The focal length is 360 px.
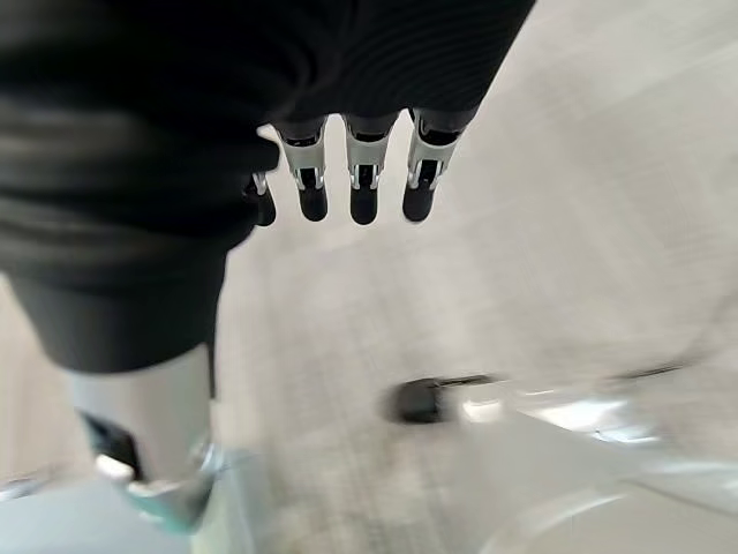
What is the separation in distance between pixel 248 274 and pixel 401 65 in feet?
2.28

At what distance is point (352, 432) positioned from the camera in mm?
588

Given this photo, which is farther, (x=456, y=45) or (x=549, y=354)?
(x=549, y=354)

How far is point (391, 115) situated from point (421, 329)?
0.53m

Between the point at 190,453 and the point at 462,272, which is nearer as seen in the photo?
the point at 190,453

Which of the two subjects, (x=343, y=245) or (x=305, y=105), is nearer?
(x=305, y=105)

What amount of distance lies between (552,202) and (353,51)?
2.098 ft

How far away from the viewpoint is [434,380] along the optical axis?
1.875 feet

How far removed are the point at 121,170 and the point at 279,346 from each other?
64.3 centimetres

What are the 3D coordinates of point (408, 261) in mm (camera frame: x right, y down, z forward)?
(102, -56, 638)

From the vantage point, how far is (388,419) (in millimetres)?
578

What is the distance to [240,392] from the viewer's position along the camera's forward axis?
0.66 meters

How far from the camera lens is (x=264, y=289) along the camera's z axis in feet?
2.33

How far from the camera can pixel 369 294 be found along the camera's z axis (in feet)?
2.11

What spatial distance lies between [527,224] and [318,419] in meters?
0.47

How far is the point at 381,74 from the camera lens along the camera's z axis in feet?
0.23

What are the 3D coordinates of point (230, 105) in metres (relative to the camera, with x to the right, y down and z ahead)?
(-0.015, -0.024, 0.047)

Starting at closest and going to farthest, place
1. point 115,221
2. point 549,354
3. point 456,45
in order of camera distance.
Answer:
point 115,221 < point 456,45 < point 549,354

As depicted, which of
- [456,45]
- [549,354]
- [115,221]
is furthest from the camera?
[549,354]

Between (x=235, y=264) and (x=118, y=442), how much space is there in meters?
0.72

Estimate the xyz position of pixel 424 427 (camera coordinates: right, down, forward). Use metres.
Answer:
(0.114, 0.206, 0.559)

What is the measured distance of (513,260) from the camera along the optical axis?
0.59m

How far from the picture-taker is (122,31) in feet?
0.12
